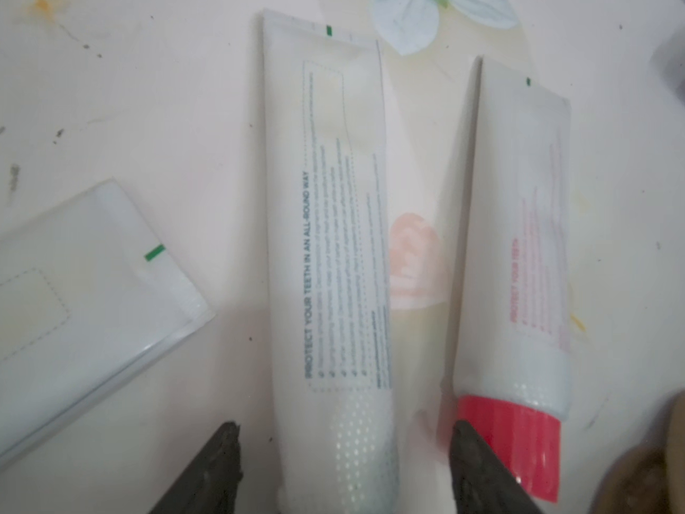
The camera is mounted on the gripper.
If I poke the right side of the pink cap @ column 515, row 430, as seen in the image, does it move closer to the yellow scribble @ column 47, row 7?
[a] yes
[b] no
a
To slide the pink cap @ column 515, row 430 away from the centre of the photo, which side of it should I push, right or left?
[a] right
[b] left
b
